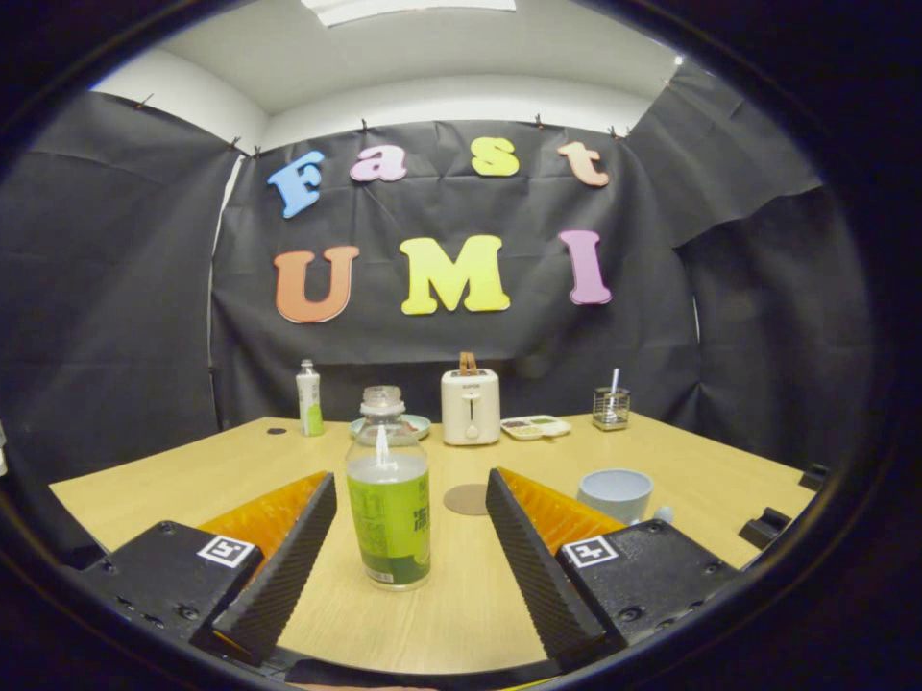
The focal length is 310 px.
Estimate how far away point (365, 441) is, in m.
0.191
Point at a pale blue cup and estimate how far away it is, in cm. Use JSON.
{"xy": [615, 492], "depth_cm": 21.2}
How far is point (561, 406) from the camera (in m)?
0.852
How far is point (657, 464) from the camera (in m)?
0.335
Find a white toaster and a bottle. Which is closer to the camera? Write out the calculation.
White toaster: at (470, 407), depth: about 59.0 cm
Bottle: at (387, 490), depth: about 17.4 cm
Compare the depths: 17.4 < 59.0
Closer to the camera: bottle
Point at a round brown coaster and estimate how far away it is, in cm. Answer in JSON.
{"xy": [465, 500], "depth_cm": 35.2}
